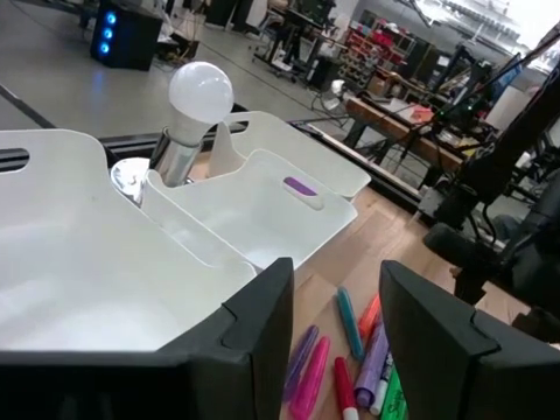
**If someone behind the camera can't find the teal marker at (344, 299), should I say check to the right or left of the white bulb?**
Right

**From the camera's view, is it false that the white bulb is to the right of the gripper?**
Yes

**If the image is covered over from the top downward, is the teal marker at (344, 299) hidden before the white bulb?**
No

